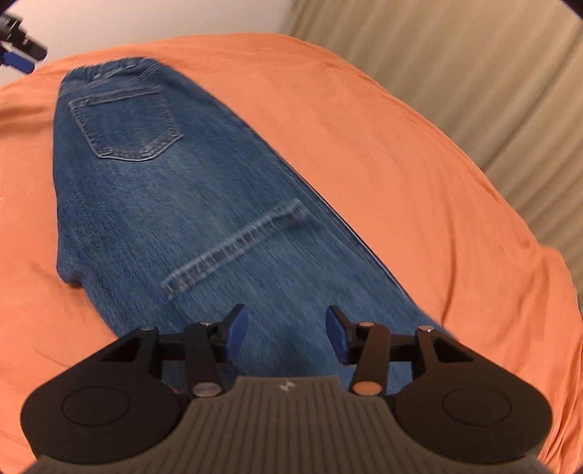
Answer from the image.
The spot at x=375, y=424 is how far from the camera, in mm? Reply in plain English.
In camera coordinates, the spot at x=375, y=424 has a depth of 44 mm.

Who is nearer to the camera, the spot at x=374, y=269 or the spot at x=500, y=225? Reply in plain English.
Checking the spot at x=374, y=269 against the spot at x=500, y=225, the one with less depth is the spot at x=374, y=269.

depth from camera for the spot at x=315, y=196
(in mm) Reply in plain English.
The camera depth at the spot at x=315, y=196 is 321 mm.

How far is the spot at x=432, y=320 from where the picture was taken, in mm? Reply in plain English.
In this image, the depth of the spot at x=432, y=320 is roughly 280 mm.

